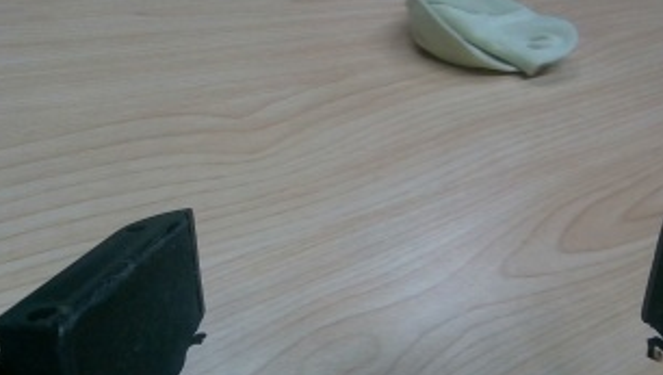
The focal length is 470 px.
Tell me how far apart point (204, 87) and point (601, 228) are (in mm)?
183

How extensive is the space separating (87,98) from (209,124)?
2.12 inches

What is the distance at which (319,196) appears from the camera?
0.179 metres

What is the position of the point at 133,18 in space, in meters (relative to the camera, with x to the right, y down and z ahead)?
(-0.106, -0.091, 0.272)

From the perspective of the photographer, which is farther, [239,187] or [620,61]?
[620,61]

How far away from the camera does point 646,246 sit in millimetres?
171

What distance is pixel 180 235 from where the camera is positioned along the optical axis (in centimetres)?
8.3

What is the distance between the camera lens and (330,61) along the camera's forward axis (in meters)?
0.255

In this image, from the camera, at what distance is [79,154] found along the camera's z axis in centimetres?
18.7

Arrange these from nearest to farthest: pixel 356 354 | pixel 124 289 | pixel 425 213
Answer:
pixel 124 289 < pixel 356 354 < pixel 425 213

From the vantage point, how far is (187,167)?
0.186 m

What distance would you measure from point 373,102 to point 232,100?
0.065 m

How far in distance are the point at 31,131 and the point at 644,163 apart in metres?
0.265

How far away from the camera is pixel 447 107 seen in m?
0.232

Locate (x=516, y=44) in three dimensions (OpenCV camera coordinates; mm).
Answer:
(106, -82, 263)

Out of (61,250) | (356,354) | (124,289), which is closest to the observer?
(124,289)

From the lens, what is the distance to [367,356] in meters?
0.132

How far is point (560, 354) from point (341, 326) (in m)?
0.068

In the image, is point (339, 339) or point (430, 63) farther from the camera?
point (430, 63)

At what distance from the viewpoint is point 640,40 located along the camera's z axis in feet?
1.041

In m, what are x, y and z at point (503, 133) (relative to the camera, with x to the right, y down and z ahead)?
(0.082, -0.026, 0.219)

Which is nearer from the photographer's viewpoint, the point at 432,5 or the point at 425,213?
the point at 425,213

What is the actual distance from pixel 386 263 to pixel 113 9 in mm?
220
